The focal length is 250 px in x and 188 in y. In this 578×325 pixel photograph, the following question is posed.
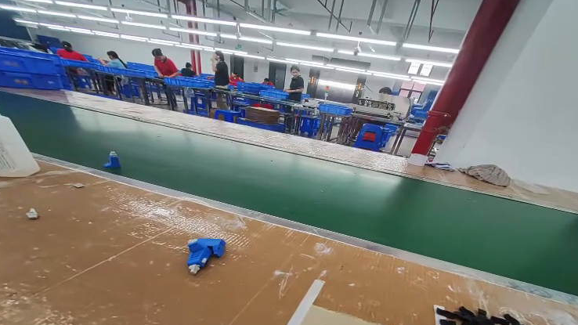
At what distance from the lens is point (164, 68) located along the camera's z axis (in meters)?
6.438

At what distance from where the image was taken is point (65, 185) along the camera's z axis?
1.983 feet

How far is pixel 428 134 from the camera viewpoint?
183.5cm

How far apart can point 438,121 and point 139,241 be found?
2.013 metres

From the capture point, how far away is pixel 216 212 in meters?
0.529

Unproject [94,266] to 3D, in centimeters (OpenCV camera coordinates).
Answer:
(-26.6, 19.0, 35.5)

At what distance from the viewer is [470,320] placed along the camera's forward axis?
0.804ft

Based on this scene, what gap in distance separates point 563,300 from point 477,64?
205.5cm

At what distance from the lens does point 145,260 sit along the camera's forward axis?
370mm

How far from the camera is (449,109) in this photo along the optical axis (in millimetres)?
1810

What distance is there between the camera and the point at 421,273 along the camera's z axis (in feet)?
1.137

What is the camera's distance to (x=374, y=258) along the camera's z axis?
1.257ft

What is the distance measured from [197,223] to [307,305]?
29.3 cm

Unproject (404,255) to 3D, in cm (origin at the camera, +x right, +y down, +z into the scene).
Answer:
(21.3, 22.4, 40.2)

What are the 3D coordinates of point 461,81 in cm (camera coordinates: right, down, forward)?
(120.0, -73.3, 178.4)
